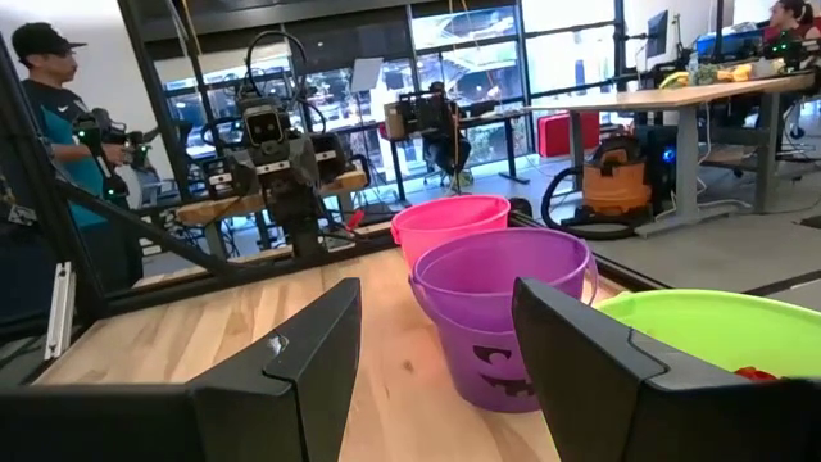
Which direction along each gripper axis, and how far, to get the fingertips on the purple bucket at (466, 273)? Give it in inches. Right: 1.9 inches; down: 5.3 inches; forward: 11.1 inches.
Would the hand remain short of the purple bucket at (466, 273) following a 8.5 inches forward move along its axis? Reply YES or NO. YES.
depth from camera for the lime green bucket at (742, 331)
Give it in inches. About 9.2 inches.
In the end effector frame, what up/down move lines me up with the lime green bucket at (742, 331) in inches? Down: 3.2 inches.
